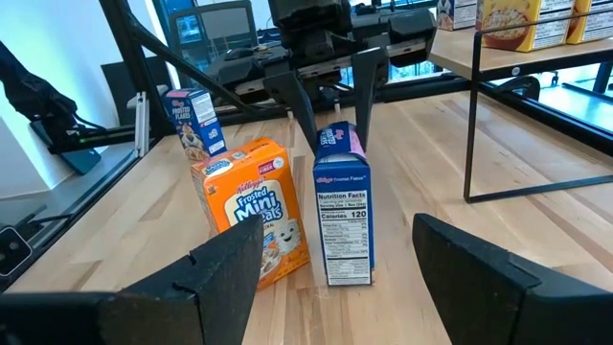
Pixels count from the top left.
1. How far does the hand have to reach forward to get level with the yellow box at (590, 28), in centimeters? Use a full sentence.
Looking down the gripper's axis, the fingertips are behind the yellow box at (590, 28) by 23.7cm.
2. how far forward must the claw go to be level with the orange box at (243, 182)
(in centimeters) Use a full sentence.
Looking down the gripper's axis, the fingertips are behind the orange box at (243, 182) by 13.3cm.
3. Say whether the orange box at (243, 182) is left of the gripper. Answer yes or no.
yes
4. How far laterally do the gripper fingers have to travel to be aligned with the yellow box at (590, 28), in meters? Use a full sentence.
The left/right gap between the gripper fingers and the yellow box at (590, 28) measures 0.259m to the right.
